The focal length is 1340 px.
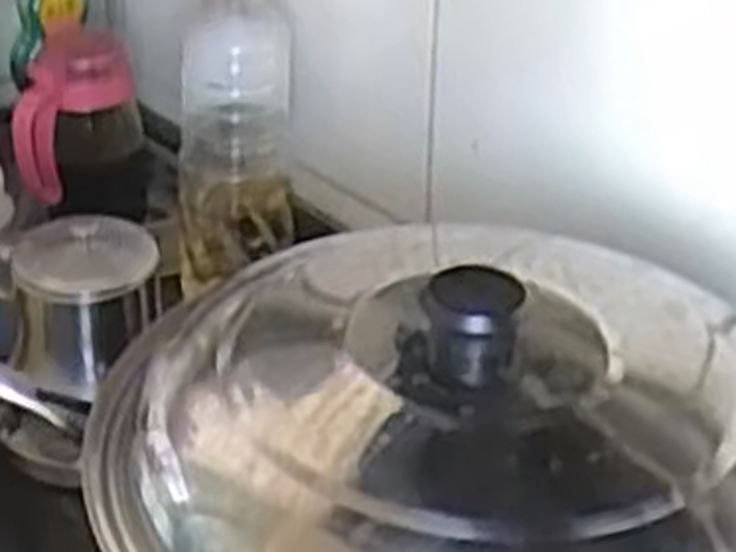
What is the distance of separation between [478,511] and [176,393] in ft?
0.584

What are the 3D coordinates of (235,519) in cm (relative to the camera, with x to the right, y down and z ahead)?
(-5.4, 9.9, 55.4)

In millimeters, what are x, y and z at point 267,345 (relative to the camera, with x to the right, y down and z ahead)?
(-50, 34, 669)

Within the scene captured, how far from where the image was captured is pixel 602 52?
0.803 m

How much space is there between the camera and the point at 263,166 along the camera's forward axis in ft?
2.954

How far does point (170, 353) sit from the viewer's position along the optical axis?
2.085ft

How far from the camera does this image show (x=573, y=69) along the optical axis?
0.817 metres

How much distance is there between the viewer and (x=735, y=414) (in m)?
0.554

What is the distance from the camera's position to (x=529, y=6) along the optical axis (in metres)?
0.814

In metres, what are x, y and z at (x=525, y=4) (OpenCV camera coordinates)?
(0.088, -0.158, 0.814)

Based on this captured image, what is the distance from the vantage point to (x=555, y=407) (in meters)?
0.532

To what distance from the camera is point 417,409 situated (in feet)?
1.738

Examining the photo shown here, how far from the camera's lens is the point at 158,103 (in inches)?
45.59
